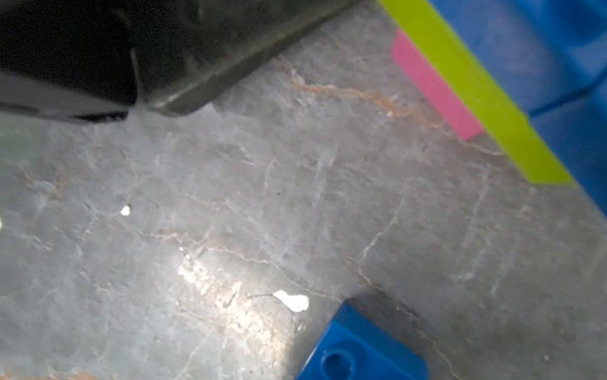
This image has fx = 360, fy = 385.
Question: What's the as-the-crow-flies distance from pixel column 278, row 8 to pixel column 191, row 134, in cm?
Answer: Around 5.3 cm, point to point.

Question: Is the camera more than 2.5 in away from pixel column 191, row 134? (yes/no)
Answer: Yes

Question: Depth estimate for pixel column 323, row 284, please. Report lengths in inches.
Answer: 4.4 in or so.

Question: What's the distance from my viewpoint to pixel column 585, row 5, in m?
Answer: Roughly 0.041 m.

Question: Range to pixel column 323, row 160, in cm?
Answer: The depth is 11.4 cm.

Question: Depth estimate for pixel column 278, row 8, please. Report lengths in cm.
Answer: Roughly 9.0 cm.

